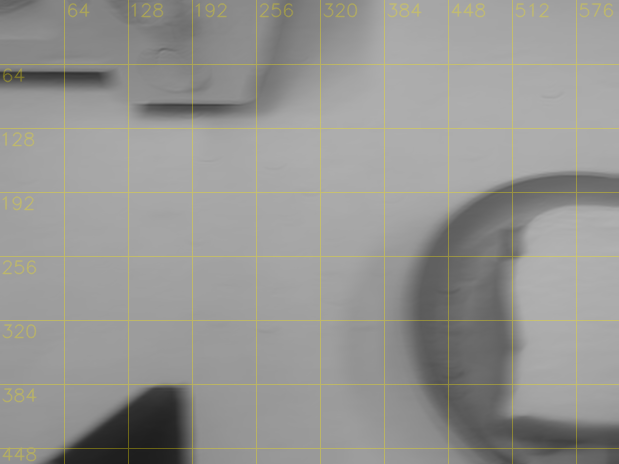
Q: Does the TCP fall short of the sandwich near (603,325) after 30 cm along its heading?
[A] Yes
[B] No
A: [B]
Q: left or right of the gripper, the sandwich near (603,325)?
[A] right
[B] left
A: [A]
